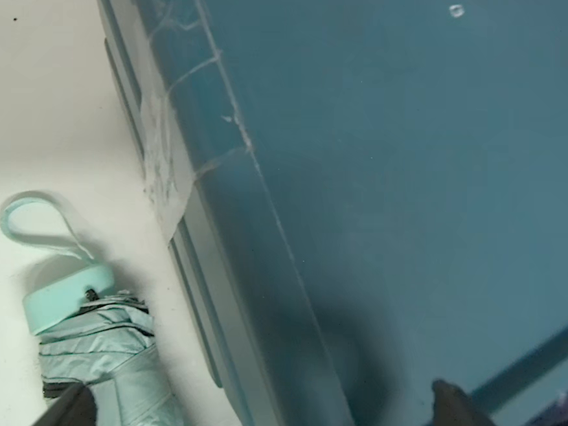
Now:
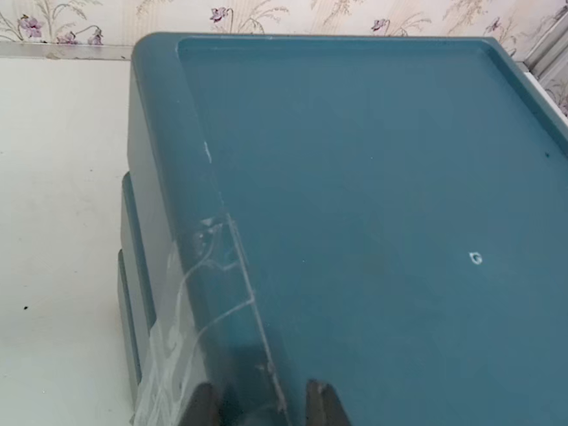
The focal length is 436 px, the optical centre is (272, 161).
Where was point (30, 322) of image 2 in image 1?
[21, 31]
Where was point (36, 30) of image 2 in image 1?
out of view
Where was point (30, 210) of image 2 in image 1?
out of view
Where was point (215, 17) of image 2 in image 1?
out of view
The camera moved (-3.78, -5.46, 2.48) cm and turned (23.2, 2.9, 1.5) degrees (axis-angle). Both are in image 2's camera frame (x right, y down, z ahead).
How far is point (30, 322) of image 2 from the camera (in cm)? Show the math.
In image 1: (21, 31)
Lens distortion: small, but non-square pixels can throw off triangulation
Depth ≈ 29.7 cm
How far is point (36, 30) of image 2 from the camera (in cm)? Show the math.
In image 1: out of view, so can't triangulate
Depth ≈ 45.4 cm
